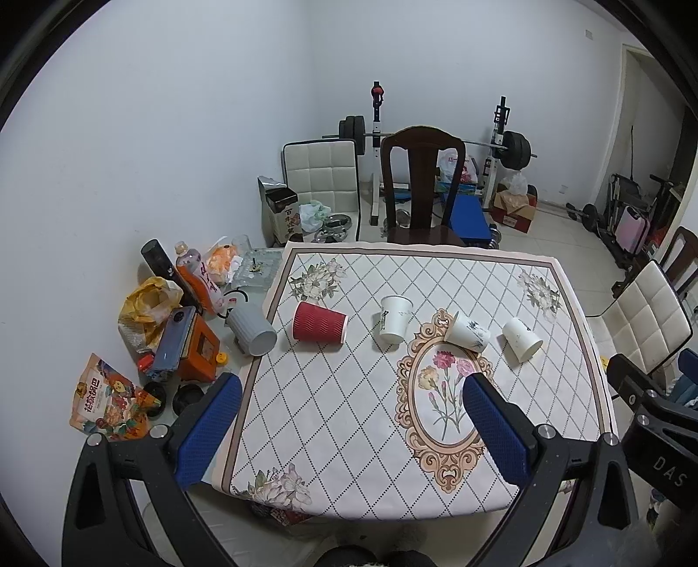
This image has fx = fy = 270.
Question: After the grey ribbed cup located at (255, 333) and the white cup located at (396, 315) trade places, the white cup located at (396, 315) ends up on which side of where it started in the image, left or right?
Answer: Left

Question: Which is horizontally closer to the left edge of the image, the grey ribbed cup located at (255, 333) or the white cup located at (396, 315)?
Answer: The grey ribbed cup

